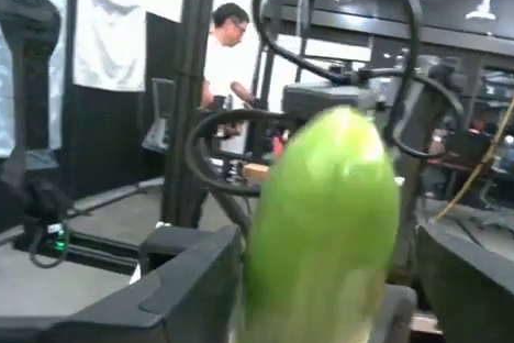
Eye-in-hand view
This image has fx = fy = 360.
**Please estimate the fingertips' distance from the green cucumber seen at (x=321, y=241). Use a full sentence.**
The separation between the fingertips and the green cucumber seen at (x=321, y=241) measures 2.4 centimetres.

